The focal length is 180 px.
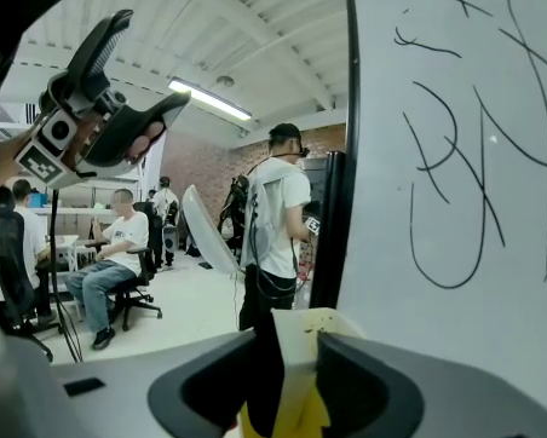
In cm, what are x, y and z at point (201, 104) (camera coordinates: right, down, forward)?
(-118.4, -189.1, 270.7)

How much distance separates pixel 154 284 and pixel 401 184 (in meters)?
2.981

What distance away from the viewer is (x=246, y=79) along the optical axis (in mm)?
2284

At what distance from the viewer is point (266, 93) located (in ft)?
8.589

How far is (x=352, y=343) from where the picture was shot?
0.076 meters

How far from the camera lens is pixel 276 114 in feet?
10.574

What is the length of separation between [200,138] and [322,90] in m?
2.430

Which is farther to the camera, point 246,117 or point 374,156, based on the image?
point 246,117

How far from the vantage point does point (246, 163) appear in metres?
3.691

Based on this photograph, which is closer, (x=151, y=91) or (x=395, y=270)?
(x=395, y=270)

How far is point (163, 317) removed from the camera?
1563 millimetres

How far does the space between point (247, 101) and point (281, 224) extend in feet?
9.262

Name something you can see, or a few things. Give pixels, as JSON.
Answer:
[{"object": "eraser", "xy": [291, 416]}]

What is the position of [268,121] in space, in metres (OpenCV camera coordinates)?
(-0.120, -1.902, 3.396)

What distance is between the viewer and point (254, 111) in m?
3.210

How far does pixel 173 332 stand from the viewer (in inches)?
54.16

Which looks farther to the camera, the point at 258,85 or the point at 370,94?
the point at 258,85

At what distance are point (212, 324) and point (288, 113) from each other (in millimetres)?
3395
